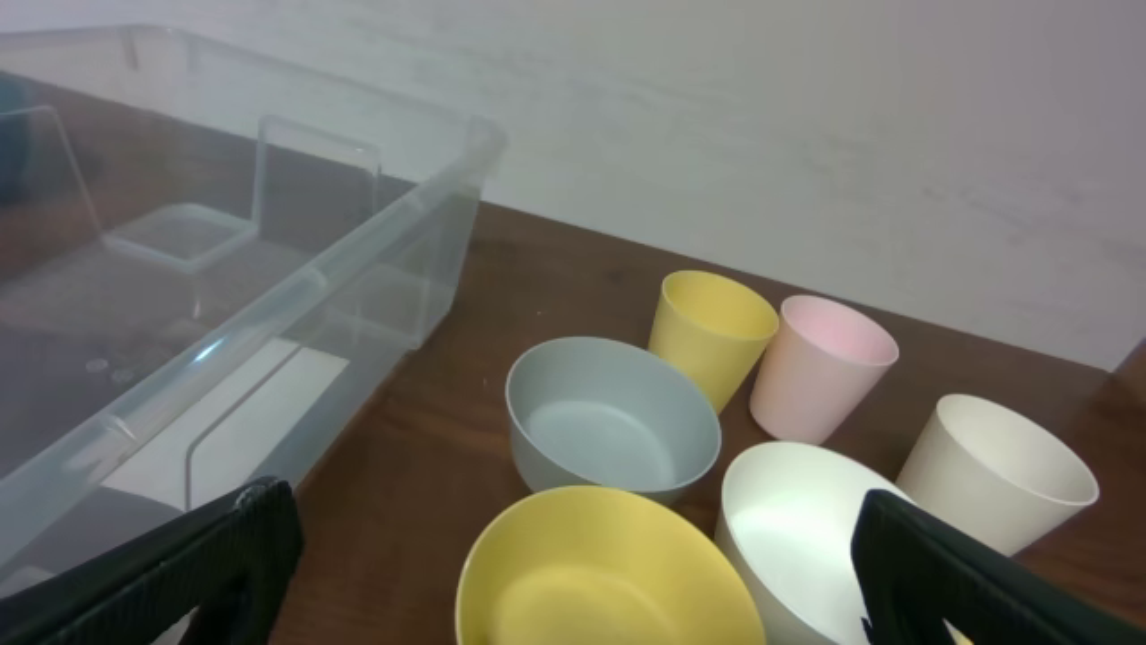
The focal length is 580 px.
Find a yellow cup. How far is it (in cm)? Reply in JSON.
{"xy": [706, 296], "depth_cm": 39.4}
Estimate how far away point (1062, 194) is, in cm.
53.9
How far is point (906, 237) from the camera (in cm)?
58.0
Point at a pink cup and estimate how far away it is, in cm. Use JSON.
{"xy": [829, 357], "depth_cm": 34.4}
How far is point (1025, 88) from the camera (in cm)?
49.9
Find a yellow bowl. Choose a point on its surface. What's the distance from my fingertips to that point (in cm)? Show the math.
Where the fingertips would meet: pixel (566, 533), depth ~ 9.5 cm
Yellow bowl: pixel (591, 570), depth ~ 27.1 cm
Forward = object depth - fingertip depth = 27.1 - 9.5 = 17.6 cm
Right of the fingertips ~ 1.1 cm
Down from the fingertips ~ 8.2 cm
Distance = sqrt(forward**2 + right**2 + down**2) = sqrt(17.6**2 + 1.1**2 + 8.2**2) = 19.4 cm
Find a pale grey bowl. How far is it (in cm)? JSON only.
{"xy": [615, 429], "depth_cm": 36.3}
